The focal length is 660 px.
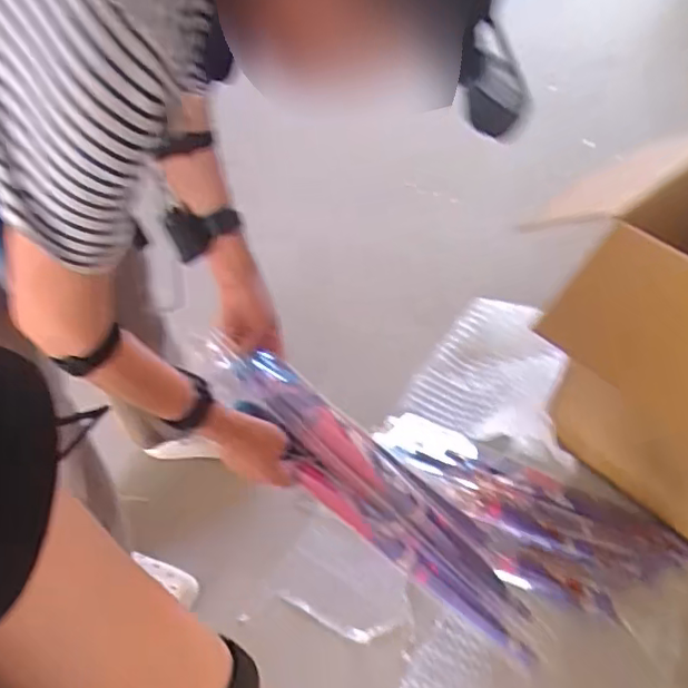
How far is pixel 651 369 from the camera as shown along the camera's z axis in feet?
3.348

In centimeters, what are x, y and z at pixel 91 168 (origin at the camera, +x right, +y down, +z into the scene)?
(-17.6, -12.2, 48.0)

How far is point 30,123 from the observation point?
0.462 metres

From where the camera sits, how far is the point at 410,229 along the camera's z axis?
149.5 cm

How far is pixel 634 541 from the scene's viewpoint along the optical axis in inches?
43.20

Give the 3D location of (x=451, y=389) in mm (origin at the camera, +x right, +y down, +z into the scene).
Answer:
(226, 95, 1376)

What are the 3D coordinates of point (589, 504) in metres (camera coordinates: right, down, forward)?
(0.452, 0.296, 1.184)

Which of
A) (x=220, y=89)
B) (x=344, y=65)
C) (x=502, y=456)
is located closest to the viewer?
(x=344, y=65)

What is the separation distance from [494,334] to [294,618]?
706mm

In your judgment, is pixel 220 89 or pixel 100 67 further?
pixel 220 89

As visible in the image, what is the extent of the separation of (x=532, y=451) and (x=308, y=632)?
1.704 feet

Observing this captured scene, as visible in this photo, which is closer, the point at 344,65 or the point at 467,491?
the point at 344,65

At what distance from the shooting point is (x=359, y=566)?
3.648 ft

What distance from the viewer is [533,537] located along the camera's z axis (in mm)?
1115

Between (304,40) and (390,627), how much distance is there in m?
0.851

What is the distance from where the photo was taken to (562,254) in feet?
4.920

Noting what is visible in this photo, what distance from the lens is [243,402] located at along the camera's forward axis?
826mm

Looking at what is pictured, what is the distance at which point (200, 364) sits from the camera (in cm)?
81.9

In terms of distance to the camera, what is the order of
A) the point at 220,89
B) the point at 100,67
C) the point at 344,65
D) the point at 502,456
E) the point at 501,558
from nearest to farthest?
1. the point at 100,67
2. the point at 344,65
3. the point at 220,89
4. the point at 501,558
5. the point at 502,456

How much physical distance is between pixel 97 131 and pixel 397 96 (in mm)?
513

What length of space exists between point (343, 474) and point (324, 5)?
52.4cm

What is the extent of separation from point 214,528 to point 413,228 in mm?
770

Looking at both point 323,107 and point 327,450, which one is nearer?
point 327,450
